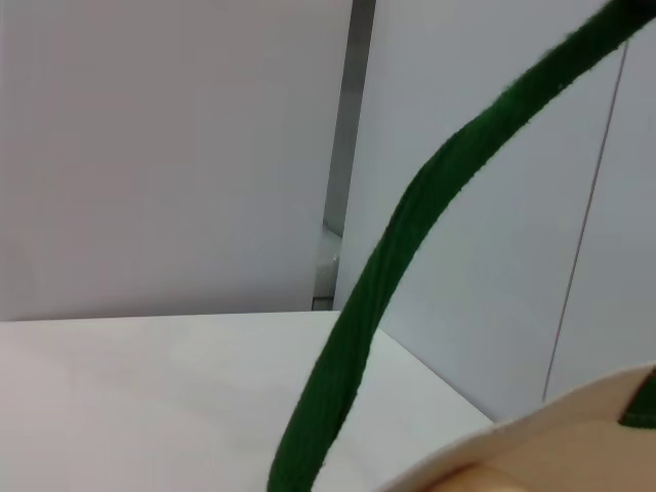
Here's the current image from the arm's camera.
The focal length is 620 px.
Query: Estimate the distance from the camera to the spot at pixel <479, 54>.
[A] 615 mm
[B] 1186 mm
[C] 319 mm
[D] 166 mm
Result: [A] 615 mm
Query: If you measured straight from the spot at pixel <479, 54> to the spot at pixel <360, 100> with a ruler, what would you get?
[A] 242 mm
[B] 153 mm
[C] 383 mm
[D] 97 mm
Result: [A] 242 mm
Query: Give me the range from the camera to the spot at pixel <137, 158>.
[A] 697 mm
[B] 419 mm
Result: [A] 697 mm
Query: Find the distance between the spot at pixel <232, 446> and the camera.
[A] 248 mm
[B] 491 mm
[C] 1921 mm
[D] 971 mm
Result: [B] 491 mm
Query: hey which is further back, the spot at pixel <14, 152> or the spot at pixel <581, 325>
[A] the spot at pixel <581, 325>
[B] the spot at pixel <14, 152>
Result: [B] the spot at pixel <14, 152>
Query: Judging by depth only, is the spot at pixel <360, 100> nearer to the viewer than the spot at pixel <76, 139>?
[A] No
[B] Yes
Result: [A] No
